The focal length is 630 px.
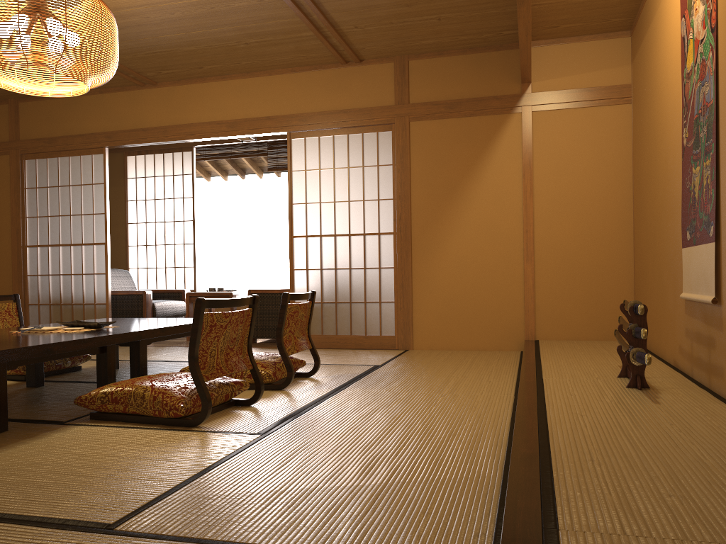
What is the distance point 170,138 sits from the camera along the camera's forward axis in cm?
591

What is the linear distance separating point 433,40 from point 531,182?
1.37m

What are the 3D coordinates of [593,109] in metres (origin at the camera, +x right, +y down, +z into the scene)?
(1.81, -1.38, 4.95)

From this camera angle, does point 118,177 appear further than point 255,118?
Yes

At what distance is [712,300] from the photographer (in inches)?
104

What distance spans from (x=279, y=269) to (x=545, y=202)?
9560 millimetres

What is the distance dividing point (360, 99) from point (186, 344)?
9.36 feet

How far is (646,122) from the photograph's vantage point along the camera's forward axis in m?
4.27

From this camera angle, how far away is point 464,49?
519 cm

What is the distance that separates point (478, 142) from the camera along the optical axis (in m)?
5.18

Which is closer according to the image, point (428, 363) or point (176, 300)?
point (428, 363)

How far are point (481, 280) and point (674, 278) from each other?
1.85 m

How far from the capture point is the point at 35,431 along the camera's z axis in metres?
2.62

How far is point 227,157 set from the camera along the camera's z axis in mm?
7687

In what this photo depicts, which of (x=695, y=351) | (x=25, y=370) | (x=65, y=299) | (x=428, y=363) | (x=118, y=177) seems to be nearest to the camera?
(x=695, y=351)

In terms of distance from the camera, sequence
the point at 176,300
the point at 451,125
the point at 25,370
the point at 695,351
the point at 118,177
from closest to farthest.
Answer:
the point at 695,351
the point at 25,370
the point at 451,125
the point at 176,300
the point at 118,177

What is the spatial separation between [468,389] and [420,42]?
2979 mm

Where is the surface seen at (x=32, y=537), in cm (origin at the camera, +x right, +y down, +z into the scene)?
(-80, 61, 153)

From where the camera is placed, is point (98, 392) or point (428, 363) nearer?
point (98, 392)

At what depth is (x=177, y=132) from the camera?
5.88 metres

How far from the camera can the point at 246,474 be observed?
199cm

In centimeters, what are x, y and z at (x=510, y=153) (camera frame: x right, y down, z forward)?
(120, -107, 512)

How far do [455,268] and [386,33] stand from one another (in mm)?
1933
